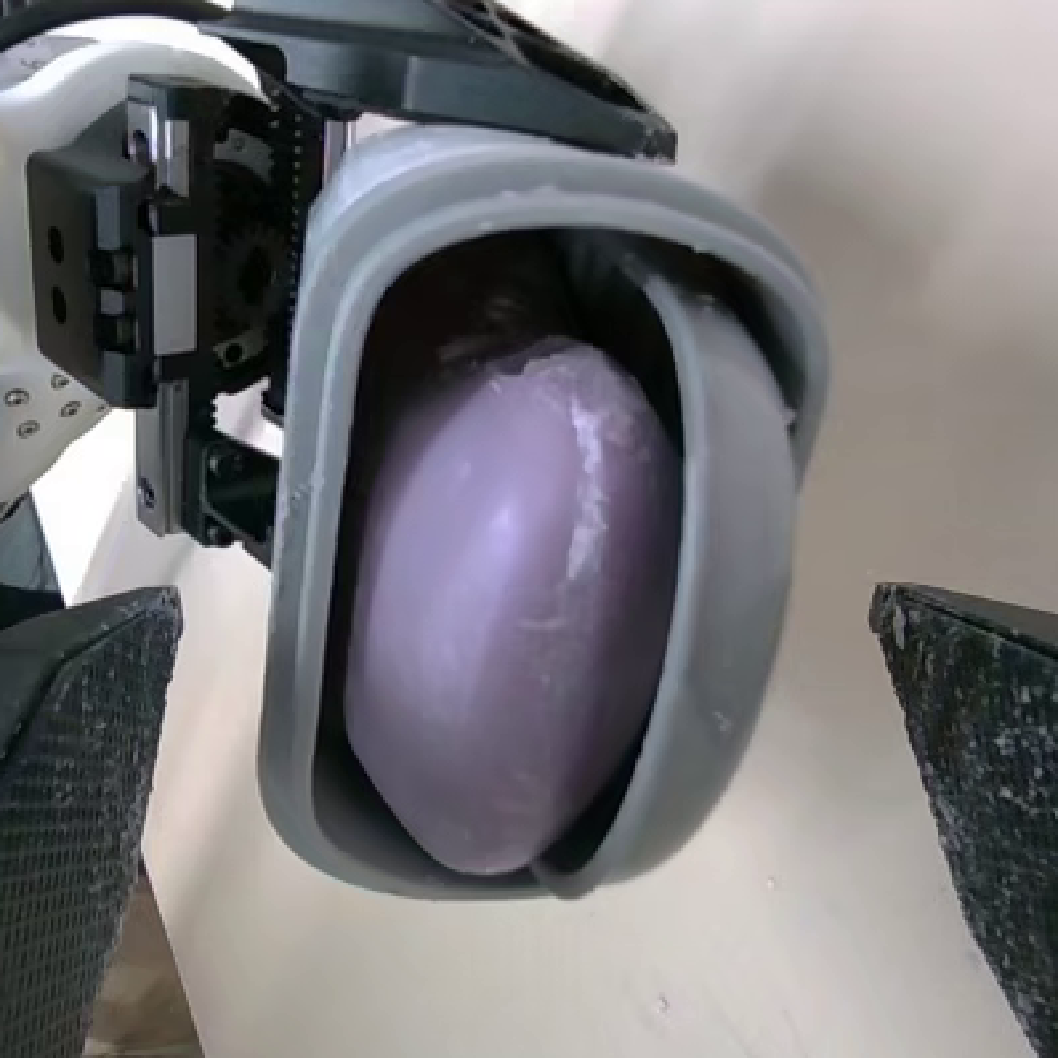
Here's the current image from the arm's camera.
Measure the purple soap bar for me, longest side. Report lengths in centimeters.
~4.2 centimeters

The purple soap bar — how wide is it in reality? Report lengths in centimeters.
~2.5 centimeters

Looking at this photo, what's the depth of the purple soap bar? Report lengths in centimeters.
~7.3 centimeters

